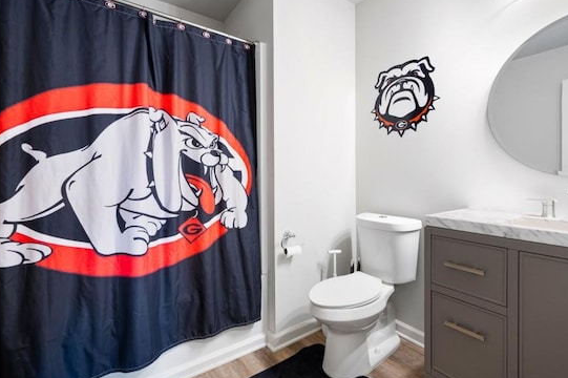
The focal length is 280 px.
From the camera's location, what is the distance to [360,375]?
1594 millimetres

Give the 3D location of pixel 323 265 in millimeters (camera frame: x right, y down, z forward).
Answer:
(313, 575, 2128)

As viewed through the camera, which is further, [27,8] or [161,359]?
[161,359]

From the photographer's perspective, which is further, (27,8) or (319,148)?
(319,148)

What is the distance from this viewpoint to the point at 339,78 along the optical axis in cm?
215

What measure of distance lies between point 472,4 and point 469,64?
34 centimetres

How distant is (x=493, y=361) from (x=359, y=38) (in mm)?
2225

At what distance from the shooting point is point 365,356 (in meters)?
1.62

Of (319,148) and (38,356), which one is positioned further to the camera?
(319,148)

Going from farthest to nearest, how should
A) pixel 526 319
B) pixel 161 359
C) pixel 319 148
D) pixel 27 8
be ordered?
pixel 319 148 > pixel 161 359 > pixel 27 8 > pixel 526 319

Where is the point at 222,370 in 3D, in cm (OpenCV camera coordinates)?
(-36, 108, 176)

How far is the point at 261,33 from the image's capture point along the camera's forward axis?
1.95 meters

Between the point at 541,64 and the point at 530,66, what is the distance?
0.13 ft

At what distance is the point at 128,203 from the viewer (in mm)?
1495

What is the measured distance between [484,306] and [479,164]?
79 centimetres

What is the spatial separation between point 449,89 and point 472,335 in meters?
1.34

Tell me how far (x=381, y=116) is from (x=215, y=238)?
4.81 ft

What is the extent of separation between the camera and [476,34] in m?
1.48

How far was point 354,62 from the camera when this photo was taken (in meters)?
2.22

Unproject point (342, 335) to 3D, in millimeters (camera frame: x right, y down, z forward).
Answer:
(335, 814, 1571)

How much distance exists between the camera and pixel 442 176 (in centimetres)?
168

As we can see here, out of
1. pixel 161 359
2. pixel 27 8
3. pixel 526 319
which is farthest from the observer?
pixel 161 359

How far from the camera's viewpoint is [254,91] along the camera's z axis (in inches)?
75.4
